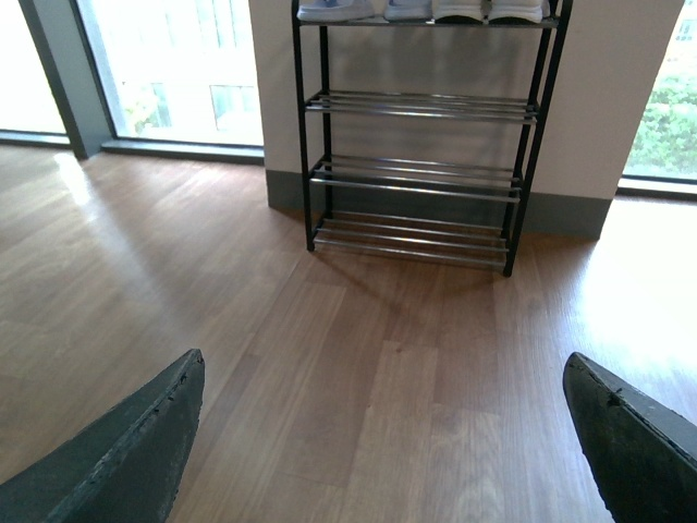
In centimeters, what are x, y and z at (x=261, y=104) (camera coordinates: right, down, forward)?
(-23.6, -44.1, 117.3)

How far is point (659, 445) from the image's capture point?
0.07 metres

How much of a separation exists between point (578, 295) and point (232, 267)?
2.611 feet

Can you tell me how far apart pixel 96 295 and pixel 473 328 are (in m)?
0.82

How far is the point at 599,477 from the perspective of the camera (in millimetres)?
86

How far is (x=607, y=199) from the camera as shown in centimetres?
108.5

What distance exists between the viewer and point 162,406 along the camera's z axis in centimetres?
7.9

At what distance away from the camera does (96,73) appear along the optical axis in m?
1.59

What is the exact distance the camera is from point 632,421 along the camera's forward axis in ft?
0.25

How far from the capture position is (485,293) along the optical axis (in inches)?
37.77

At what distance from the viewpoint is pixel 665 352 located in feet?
2.61

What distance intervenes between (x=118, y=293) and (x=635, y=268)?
1.21 m

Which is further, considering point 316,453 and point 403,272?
point 403,272

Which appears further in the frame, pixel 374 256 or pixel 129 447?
pixel 374 256

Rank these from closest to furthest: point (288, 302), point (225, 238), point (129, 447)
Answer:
point (129, 447), point (288, 302), point (225, 238)

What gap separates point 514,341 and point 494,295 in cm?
14.4

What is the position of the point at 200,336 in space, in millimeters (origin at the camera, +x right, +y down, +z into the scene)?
(-292, 137, 855)

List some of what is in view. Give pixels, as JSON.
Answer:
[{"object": "grey skirting", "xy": [565, 213]}]
